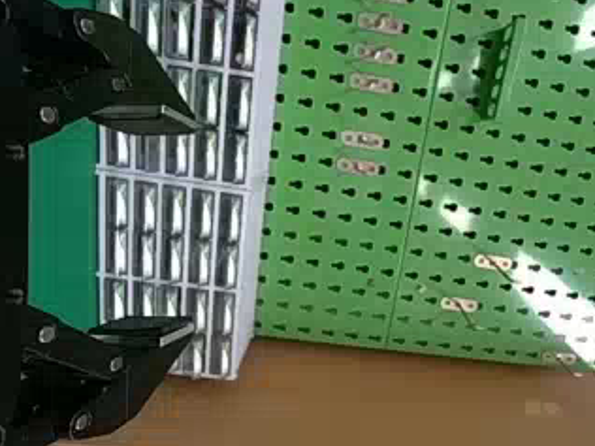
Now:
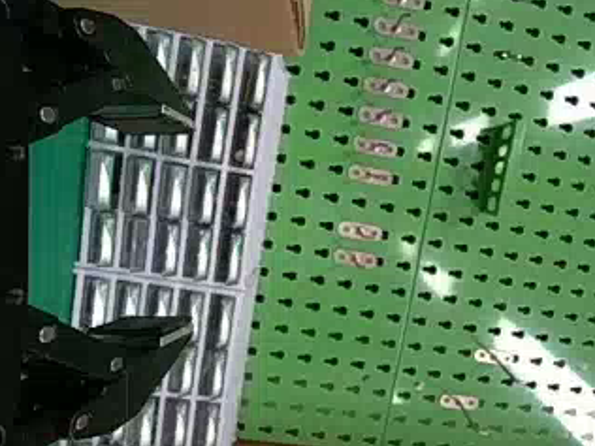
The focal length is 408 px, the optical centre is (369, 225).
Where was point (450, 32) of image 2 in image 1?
out of view
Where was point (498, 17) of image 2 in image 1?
out of view
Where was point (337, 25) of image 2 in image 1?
out of view
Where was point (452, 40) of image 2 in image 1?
out of view
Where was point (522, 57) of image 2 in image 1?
out of view
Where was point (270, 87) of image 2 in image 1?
out of view
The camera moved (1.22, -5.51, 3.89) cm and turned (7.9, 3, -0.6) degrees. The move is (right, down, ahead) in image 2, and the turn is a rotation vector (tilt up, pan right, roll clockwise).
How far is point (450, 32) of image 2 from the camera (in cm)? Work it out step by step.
Same point in image 1: out of view, so can't triangulate
Depth ≈ 69.4 cm
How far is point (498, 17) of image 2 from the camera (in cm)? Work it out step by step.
Same point in image 1: out of view, so can't triangulate
Depth ≈ 69.8 cm
